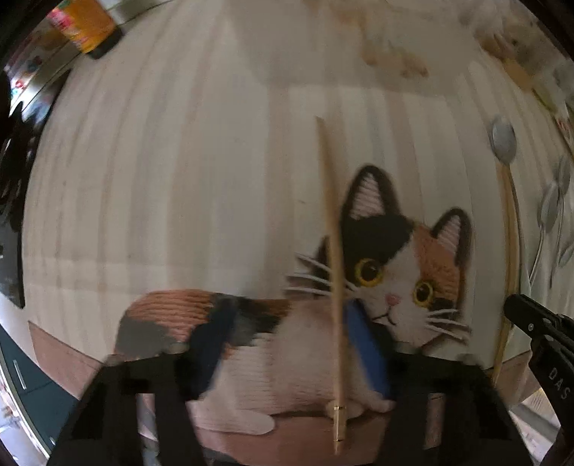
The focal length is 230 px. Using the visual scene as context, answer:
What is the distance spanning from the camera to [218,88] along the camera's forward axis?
0.469 ft

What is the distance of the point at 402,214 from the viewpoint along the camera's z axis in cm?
12.3

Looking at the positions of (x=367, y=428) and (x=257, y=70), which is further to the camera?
(x=257, y=70)

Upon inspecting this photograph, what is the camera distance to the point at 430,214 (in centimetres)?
12.2

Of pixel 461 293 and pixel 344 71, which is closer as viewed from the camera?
pixel 461 293

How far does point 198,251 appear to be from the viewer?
0.433 feet

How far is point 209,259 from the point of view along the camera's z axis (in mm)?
131

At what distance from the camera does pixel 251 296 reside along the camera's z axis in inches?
5.00

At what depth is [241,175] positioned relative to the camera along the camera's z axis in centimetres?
13.4

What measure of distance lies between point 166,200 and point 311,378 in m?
0.145

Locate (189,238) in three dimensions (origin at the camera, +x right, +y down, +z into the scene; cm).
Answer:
(-5.9, 0.3, 13.3)

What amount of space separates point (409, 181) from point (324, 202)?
56mm

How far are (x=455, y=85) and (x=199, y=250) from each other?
234 millimetres

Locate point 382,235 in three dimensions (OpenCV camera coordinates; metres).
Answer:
(0.054, 0.001, 0.123)

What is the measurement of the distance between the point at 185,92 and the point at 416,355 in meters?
0.218

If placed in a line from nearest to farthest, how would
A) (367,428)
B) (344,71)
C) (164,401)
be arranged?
(164,401)
(367,428)
(344,71)

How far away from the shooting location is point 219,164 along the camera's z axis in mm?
136
